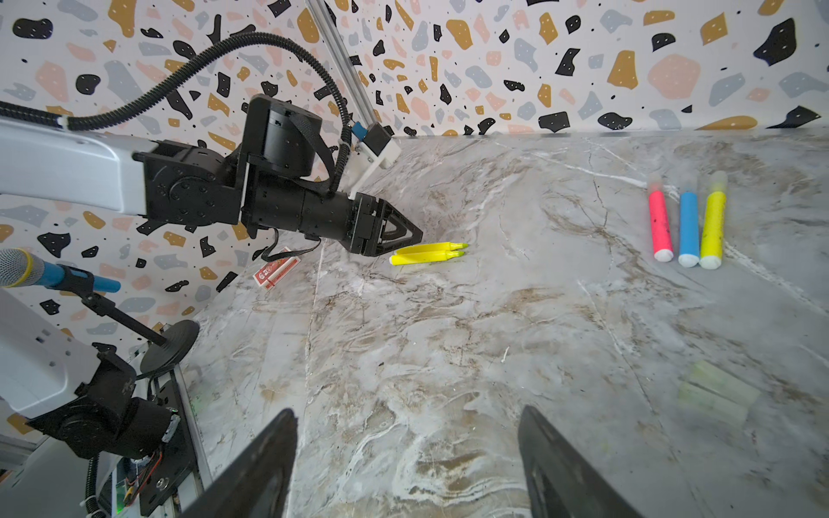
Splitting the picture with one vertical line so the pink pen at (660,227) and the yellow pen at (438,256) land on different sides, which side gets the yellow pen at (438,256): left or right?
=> Left
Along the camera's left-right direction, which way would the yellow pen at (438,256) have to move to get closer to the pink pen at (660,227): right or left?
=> Right
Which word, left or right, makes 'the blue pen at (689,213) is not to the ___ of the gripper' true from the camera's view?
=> Left
